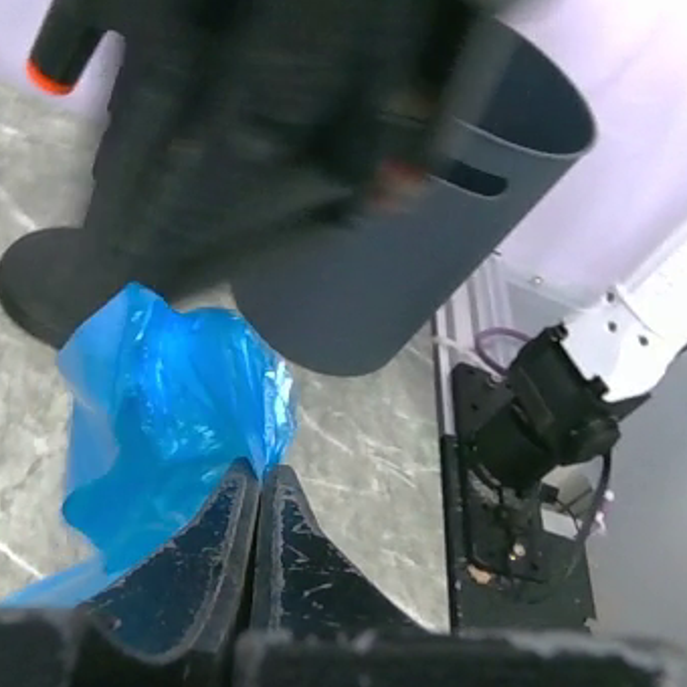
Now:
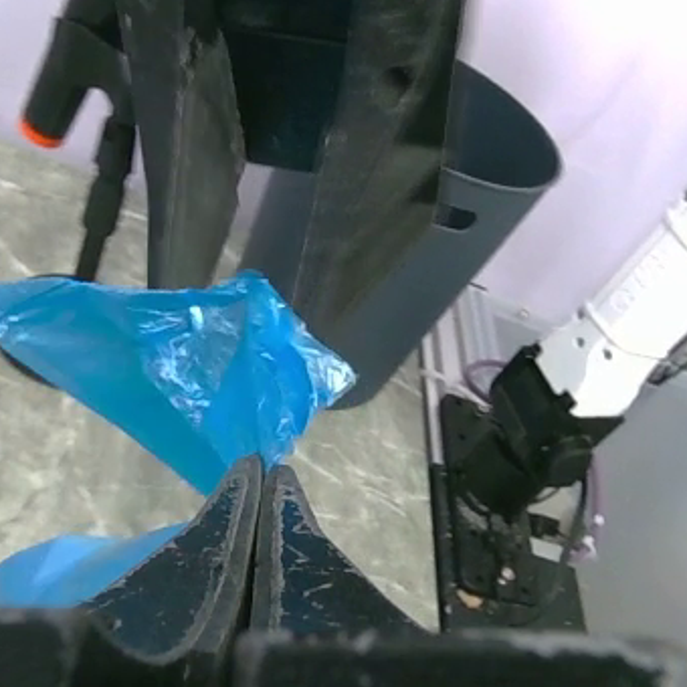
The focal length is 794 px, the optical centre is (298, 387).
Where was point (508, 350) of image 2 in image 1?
[526, 323]
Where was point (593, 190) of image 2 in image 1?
[618, 154]
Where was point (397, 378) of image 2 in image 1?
[409, 345]
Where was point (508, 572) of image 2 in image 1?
[518, 548]
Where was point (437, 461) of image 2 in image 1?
[449, 432]
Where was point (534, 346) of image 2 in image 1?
[559, 327]
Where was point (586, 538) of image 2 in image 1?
[597, 514]
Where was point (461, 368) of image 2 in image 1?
[473, 335]
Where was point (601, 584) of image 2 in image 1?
[609, 561]
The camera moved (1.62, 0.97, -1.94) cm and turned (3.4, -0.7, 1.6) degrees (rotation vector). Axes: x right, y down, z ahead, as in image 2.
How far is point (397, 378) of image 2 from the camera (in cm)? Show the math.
In image 1: (409, 345)
Lens distortion: small
With the camera's turn undone = (409, 345) rotated by (-3.4, 0.7, -1.6) degrees = (418, 389)
Shift in x = 418 - 397 = 21 px
Pixels from centre = 418 - 298 = 120 px
Depth = (focal length * move right - pixels from centre * move ahead) / shift = (794 * 1.62 - 120 * (-1.94)) / 21 = (1286.28 - (-232.8)) / 21 = 1519.08 / 21 = 72.3 cm
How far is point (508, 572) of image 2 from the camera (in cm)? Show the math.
In image 1: (518, 548)
Lens distortion: small
With the camera's turn undone = (518, 548) rotated by (-3.4, 0.7, -1.6) degrees = (537, 592)
Shift in x = 537 - 508 = 29 px
Pixels from centre = 537 - 298 = 239 px
Depth = (focal length * move right - pixels from centre * move ahead) / shift = (794 * 1.62 - 239 * (-1.94)) / 29 = (1286.28 - (-463.66)) / 29 = 1749.94 / 29 = 60.3 cm
